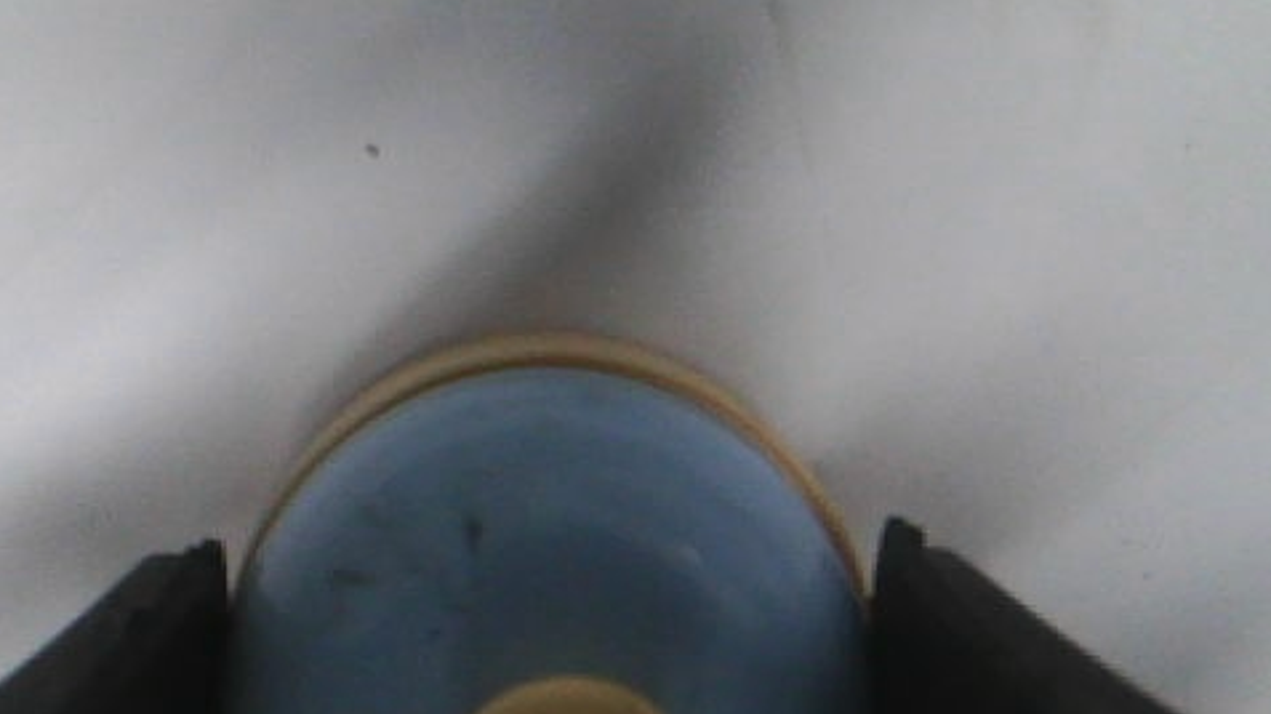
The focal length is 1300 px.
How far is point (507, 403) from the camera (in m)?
0.11
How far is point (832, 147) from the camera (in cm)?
13.8
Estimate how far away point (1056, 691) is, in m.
0.09
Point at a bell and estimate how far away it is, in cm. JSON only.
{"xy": [547, 704], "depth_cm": 9.7}
